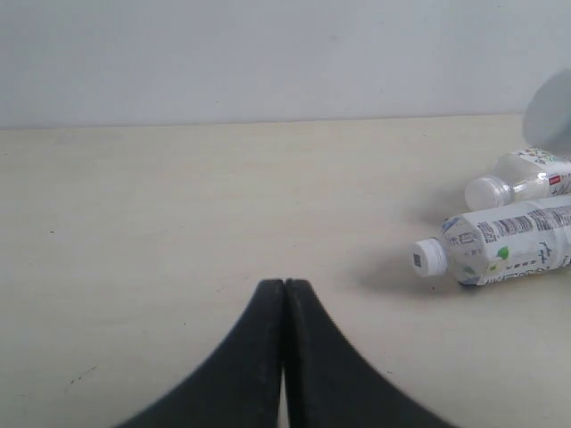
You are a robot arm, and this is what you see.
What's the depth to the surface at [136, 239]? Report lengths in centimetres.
Roughly 43.5 centimetres
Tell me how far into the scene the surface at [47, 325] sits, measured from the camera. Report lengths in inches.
Roughly 13.7 inches
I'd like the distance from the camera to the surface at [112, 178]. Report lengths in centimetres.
Roughly 53.6 centimetres
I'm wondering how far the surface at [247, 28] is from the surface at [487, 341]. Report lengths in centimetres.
Roughly 47.8 centimetres
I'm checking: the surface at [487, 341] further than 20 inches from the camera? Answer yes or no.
No
